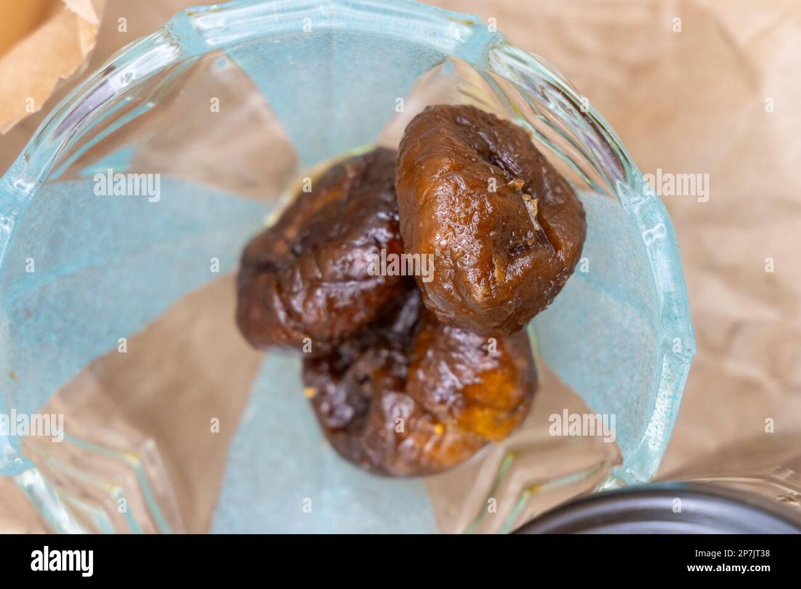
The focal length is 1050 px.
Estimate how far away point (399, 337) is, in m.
0.198
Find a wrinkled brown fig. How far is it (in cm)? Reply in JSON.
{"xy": [419, 391], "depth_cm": 19.1}
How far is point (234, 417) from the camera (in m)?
0.223
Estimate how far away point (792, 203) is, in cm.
20.9
